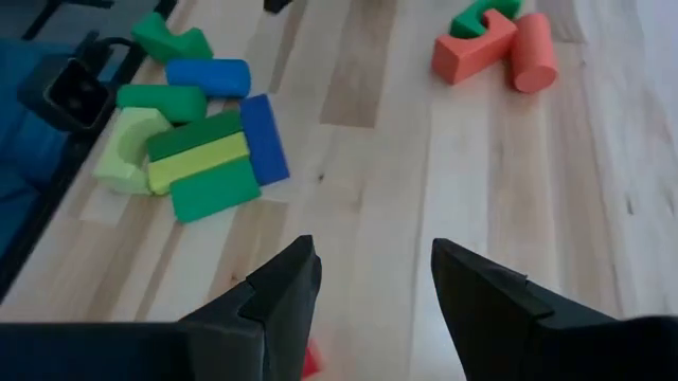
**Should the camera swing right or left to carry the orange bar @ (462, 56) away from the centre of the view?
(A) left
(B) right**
(A) left

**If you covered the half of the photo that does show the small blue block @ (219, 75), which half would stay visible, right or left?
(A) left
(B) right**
(B) right

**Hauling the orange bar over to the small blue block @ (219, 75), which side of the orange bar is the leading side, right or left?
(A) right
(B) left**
(B) left

